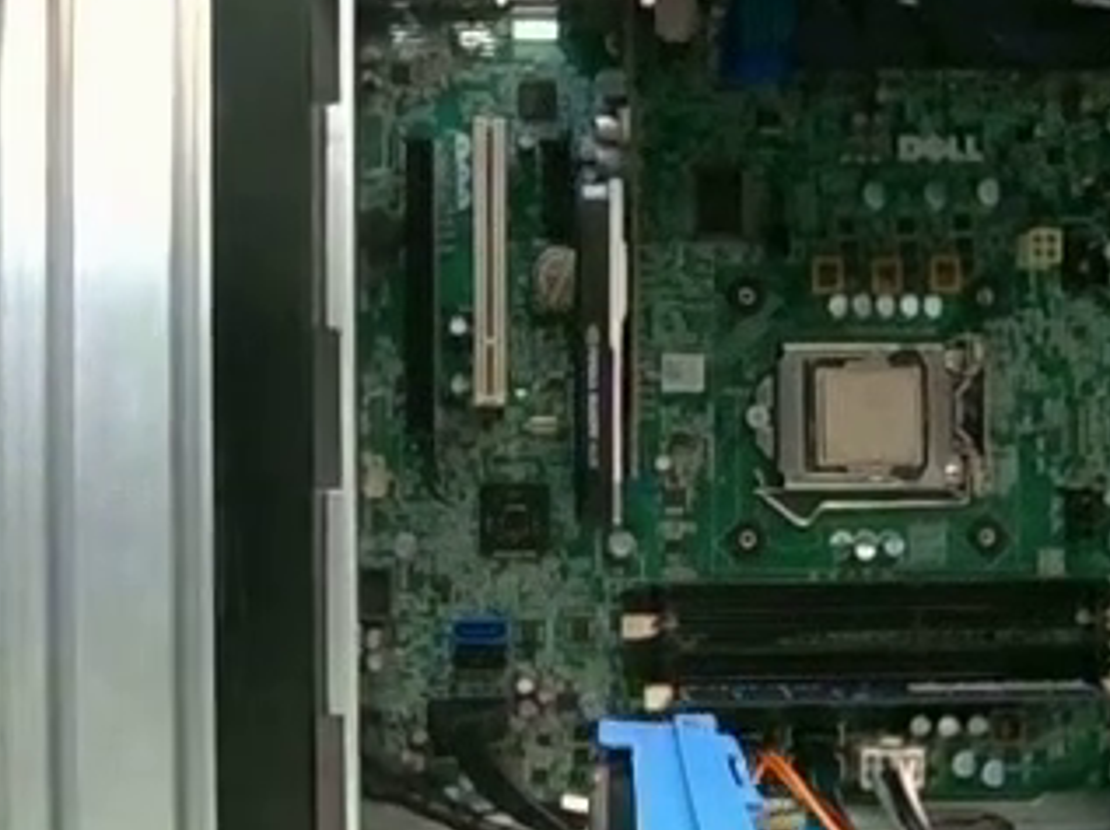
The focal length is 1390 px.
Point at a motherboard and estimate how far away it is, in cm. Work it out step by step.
Pixel: (751, 404)
Opposite edges: (747, 728), (753, 87)
Size in pixels = sqrt((753 - 747)^2 + (728 - 87)^2) = 641 px
True size ≈ 19.7 cm
Depth = focal length * true size / size in pixels = 1390 * 19.7 / 641 = 42.7 cm
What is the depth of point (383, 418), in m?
0.422
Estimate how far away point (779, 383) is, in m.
0.426
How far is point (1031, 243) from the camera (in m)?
0.421
